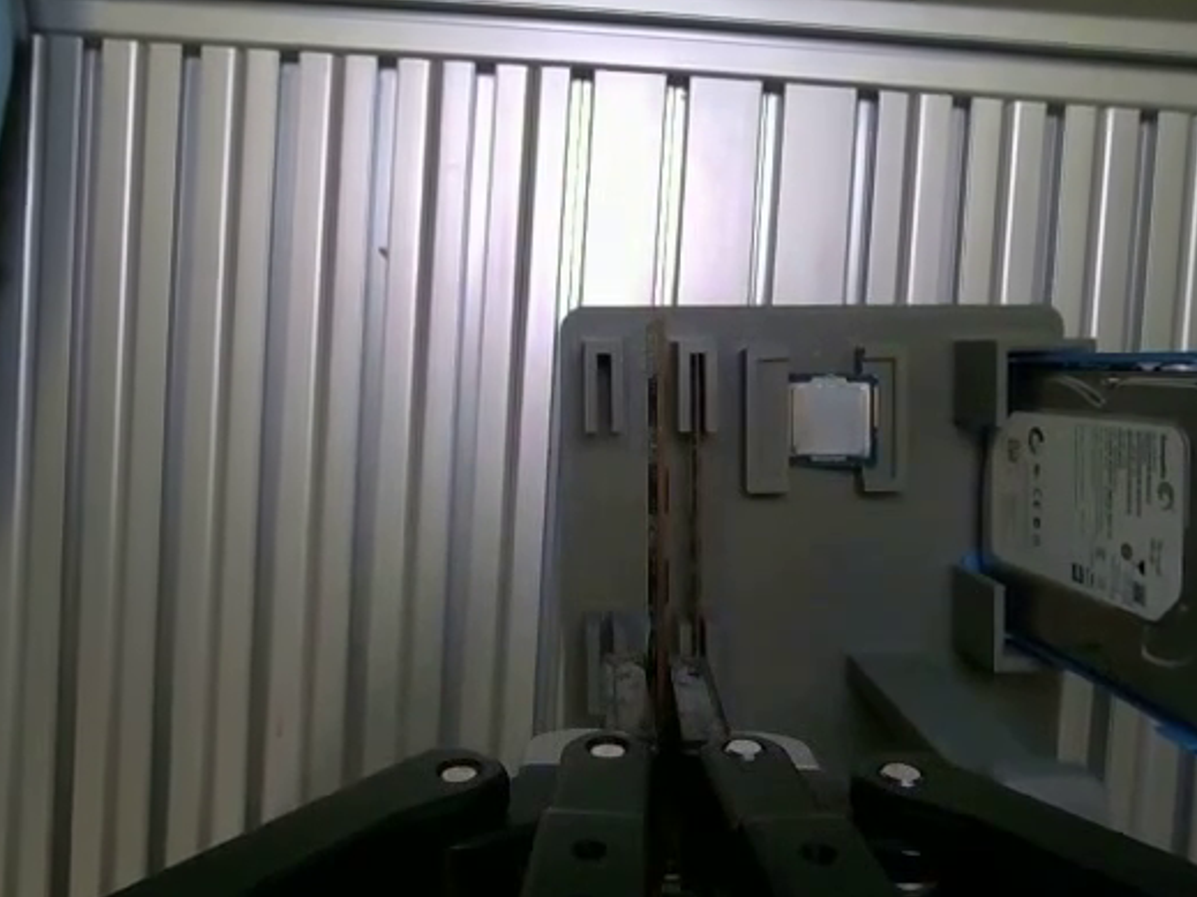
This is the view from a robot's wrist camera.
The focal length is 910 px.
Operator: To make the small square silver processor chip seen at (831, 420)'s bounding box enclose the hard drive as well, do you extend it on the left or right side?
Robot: Right
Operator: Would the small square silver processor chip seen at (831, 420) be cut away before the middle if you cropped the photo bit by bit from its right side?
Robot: Yes
